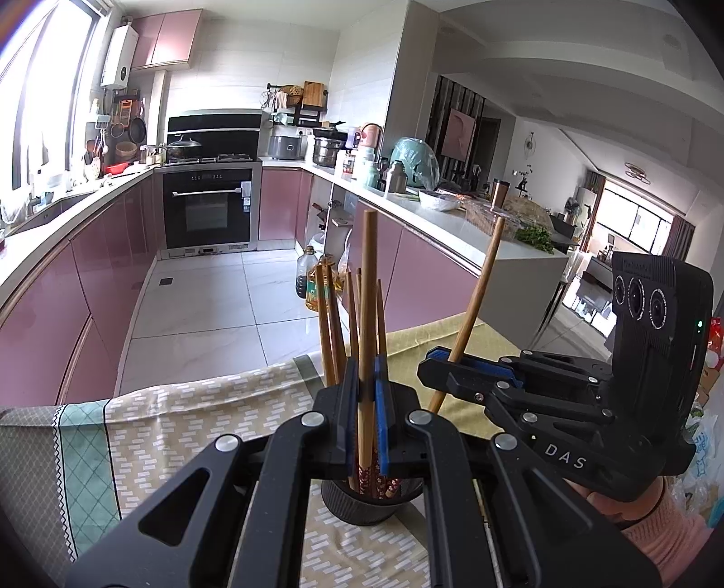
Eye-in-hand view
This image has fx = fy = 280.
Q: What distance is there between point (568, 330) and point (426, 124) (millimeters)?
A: Roughly 3105 mm in a straight line.
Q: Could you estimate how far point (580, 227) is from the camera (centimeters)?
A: Somewhere near 507.4 cm.
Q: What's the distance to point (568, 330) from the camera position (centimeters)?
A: Somewhere near 281.6 cm.
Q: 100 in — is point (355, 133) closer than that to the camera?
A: yep
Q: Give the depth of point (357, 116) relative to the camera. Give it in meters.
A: 1.825 m, roughly.
